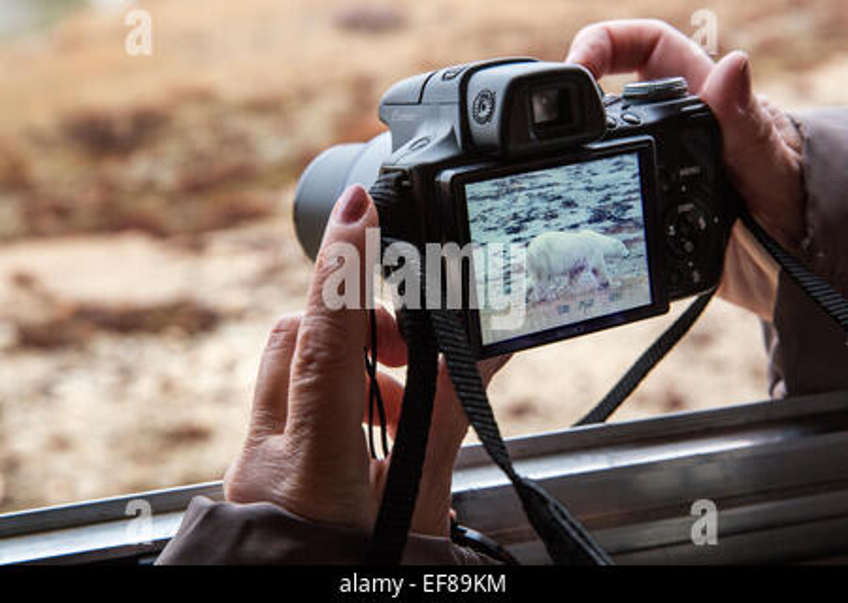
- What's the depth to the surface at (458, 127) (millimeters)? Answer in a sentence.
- The photo places the surface at (458, 127) at a depth of 388 millimetres.
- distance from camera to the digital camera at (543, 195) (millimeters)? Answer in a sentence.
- In this image, the depth of the digital camera at (543, 195) is roughly 390 millimetres.
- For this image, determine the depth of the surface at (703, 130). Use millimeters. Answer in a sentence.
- The surface at (703, 130) lies at roughly 434 millimetres from the camera.
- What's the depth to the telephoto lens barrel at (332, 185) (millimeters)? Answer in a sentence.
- The estimated depth of the telephoto lens barrel at (332, 185) from the camera is 438 millimetres.
